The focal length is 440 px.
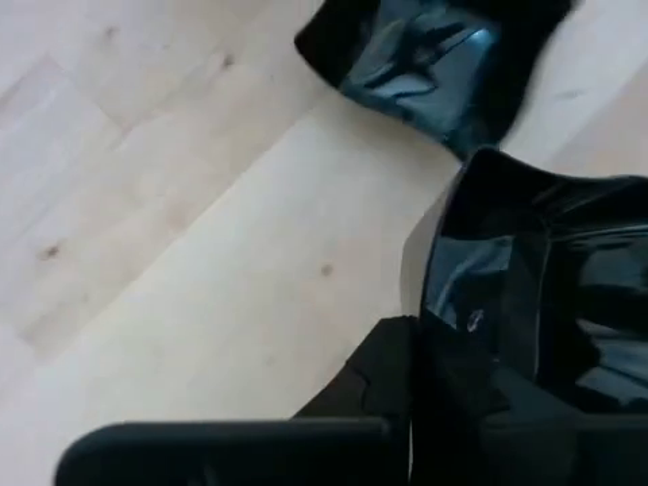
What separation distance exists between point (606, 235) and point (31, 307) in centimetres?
23.2

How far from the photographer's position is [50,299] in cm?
20.3

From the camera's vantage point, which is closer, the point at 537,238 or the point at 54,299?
the point at 537,238

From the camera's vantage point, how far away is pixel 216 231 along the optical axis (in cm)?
20.3

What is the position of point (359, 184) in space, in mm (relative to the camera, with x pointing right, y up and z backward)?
(17, 27, -203)

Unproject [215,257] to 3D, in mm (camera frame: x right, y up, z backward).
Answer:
(-49, -6, -203)

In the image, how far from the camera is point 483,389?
0.063m

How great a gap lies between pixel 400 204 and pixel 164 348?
126mm

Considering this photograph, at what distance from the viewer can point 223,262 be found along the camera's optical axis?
0.203 m

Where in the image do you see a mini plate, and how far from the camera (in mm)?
(555, 304), 140 mm

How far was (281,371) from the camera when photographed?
0.203 m

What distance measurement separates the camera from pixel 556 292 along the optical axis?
5.50 inches

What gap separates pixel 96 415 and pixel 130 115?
0.135 metres

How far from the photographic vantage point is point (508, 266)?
14.1cm

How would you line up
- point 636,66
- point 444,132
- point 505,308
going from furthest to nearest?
1. point 636,66
2. point 444,132
3. point 505,308

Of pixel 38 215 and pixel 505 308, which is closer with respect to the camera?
pixel 505 308

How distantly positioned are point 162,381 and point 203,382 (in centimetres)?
1.8

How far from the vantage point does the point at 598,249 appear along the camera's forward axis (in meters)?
0.134
